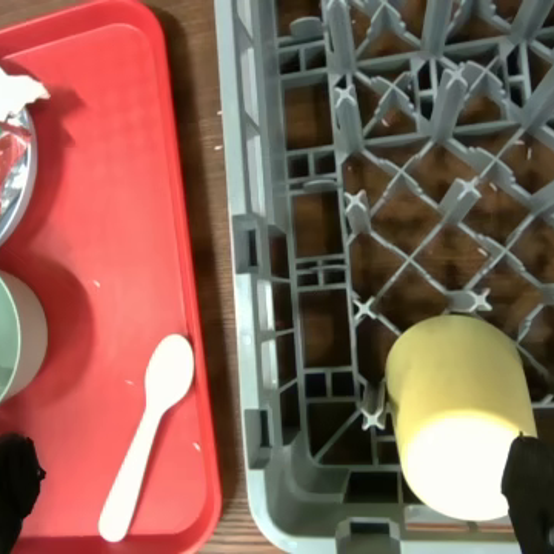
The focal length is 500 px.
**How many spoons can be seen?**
One spoon

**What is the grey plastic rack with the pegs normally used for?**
It is normally used to hold dishes while they are washed or dried.

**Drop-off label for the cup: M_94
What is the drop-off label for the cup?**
M_94

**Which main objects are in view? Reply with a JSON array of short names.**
["red tray", "white spoon", "yellow cup", "grey dish rack", "green and white bowl or cup", "silver round container", "wooden table"]

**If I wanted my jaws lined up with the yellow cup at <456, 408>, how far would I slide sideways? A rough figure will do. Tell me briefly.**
80mm right.

